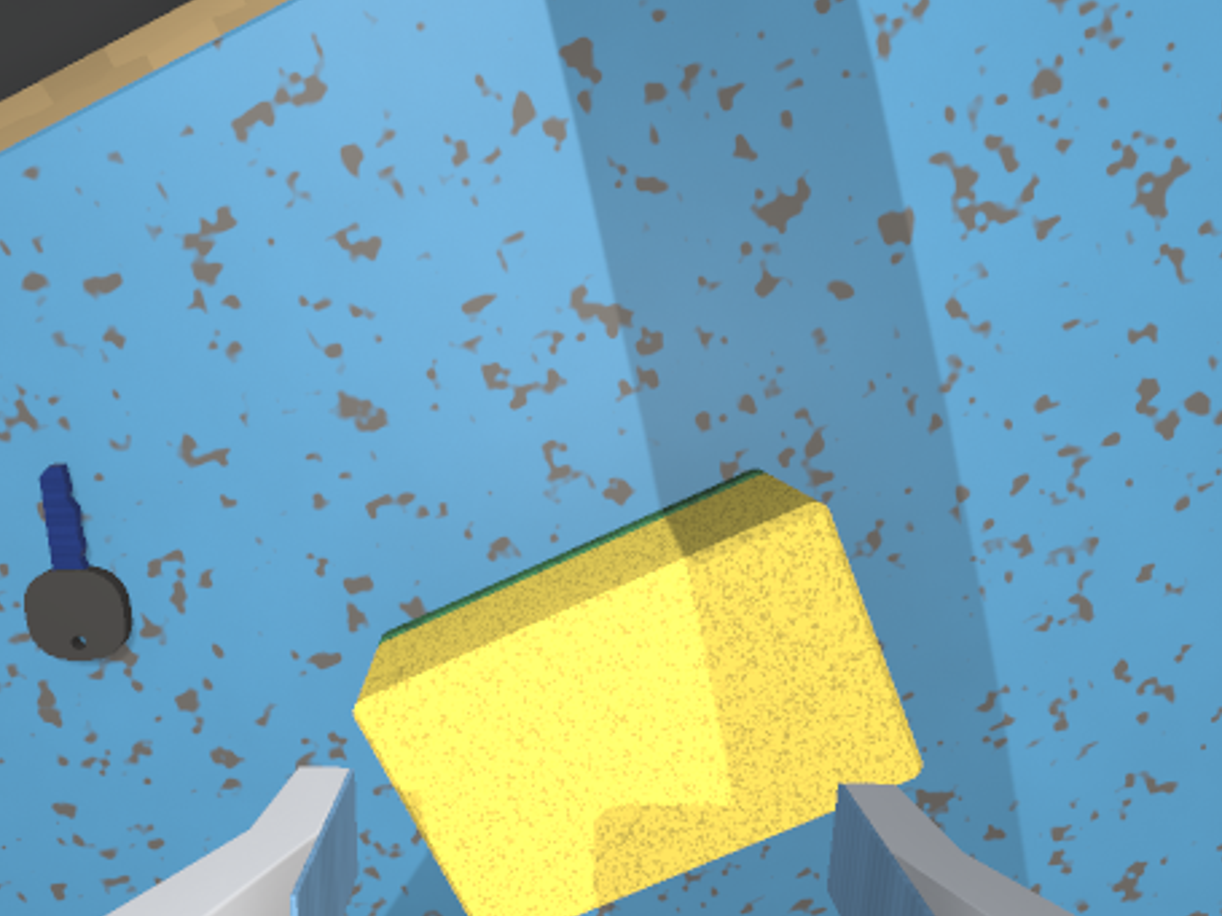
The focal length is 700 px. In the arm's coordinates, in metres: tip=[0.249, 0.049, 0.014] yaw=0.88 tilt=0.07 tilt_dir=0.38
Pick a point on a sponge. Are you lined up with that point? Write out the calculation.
Sponge: pixel (635, 705)
Going straight down, the gripper lands at: (572, 722)
Offset right in the picture ≈ 0.015 m
Offset up in the picture ≈ 0.004 m
Picture right, in the arm's axes = (cos(yaw), sin(yaw)) = (cos(0.88), sin(0.88)) = (0.637, 0.771)
Picture up, in the arm's axes = (-sin(yaw), cos(yaw)) = (-0.771, 0.637)
Move = offset right × picture right + offset up × picture up = 0.015 × (0.637, 0.771) + 0.004 × (-0.771, 0.637) = (0.006, 0.014) m
New position = tip + move = (0.249, 0.049) + (0.006, 0.014) = (0.255, 0.063) m
Length of the move = √(0.006² + 0.014²) = 0.015 m
Lined up (within 0.02 m)? 0.015 < 0.02, so yes
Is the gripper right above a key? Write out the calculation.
Key: pixel (73, 584)
Going straight down, the gripper lands at: (572, 722)
Offset right in the picture ≈ -0.127 m
Offset up in the picture ≈ 0.019 m
Picture right, in the arm's axes = (cos(yaw), sin(yaw)) = (cos(0.88), sin(0.88)) = (0.637, 0.771)
Picture up, in the arm's axes = (-sin(yaw), cos(yaw)) = (-0.771, 0.637)
Move = offset right × picture right + offset up × picture up = -0.127 × (0.637, 0.771) + 0.019 × (-0.771, 0.637) = (-0.096, -0.086) m
New position = tip + move = (0.249, 0.049) + (-0.096, -0.086) = (0.153, -0.037) m
Length of the move = √((-0.096)² + (-0.086)²) = 0.129 m
Lined up (within 0.02 m)? 0.129 ≥ 0.02, so no
